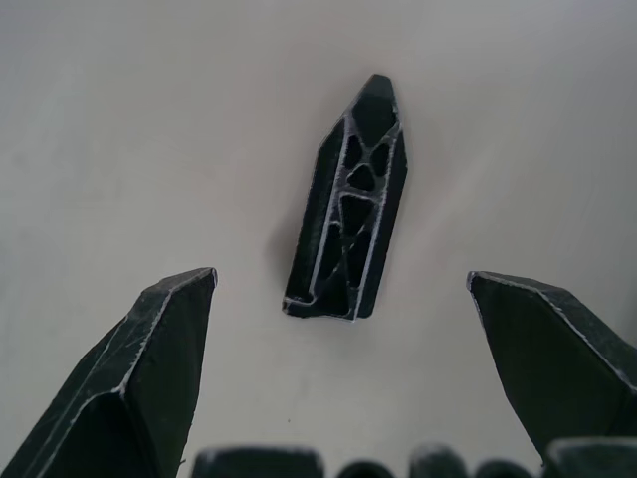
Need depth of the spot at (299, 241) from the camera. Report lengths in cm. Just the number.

12.2

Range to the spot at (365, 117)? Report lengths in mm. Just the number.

114

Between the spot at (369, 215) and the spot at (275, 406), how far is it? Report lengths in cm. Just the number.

6.7

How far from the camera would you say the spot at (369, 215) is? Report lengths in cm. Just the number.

11.6

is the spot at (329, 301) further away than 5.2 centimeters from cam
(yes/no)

yes

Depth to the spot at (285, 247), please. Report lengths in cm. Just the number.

12.6

